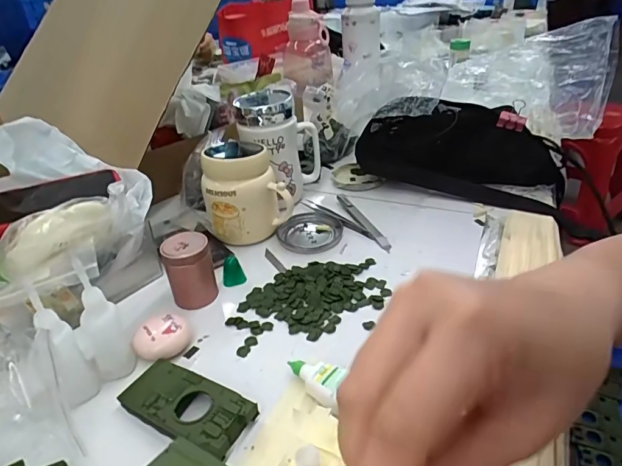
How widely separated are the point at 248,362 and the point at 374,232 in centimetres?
22.4

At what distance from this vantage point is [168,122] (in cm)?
62.7

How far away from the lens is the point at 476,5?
2325 mm

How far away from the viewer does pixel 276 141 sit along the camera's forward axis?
1.762 feet

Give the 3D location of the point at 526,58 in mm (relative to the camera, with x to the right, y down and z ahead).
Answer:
(352, -285, 715)

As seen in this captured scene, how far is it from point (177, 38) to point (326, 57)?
350mm

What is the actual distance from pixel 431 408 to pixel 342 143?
61.2 centimetres

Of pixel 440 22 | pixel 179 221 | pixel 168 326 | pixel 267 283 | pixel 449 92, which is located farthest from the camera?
pixel 440 22

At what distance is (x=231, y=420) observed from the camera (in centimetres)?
30.5

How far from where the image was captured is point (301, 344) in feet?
1.274

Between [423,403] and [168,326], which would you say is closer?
[423,403]

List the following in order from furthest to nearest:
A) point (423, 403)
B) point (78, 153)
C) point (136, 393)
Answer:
point (78, 153) → point (136, 393) → point (423, 403)

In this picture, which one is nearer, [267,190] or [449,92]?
[267,190]

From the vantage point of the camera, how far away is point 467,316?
135 millimetres

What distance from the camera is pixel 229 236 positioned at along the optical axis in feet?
1.697

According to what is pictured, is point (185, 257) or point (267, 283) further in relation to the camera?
point (267, 283)

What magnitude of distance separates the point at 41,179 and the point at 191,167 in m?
0.174

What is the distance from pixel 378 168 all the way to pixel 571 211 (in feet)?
5.061

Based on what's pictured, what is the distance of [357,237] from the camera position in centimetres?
52.3

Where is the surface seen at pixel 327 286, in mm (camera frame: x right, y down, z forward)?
(17, 54, 441)

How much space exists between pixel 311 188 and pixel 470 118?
235 millimetres

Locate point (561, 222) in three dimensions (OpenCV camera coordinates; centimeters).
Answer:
(30.5, -1.2, 53.2)

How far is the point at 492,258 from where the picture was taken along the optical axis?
47.1cm
